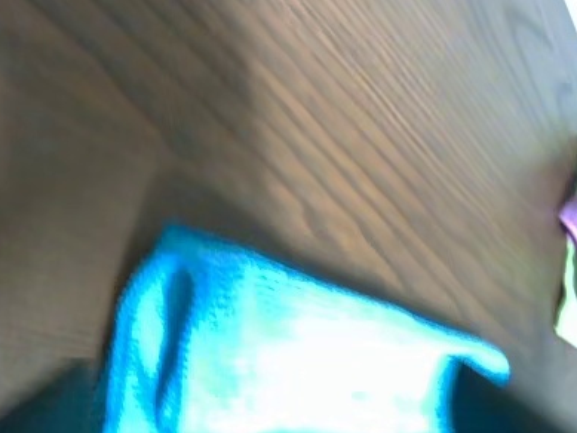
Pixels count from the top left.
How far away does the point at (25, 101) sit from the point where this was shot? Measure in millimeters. 137 mm.
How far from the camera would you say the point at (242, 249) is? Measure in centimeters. 20.0 cm.
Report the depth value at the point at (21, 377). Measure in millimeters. 141 mm.
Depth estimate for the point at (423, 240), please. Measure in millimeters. 310 mm.
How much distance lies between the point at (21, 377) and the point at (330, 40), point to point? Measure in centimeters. 19.2 cm.
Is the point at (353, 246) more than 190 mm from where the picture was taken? Yes.
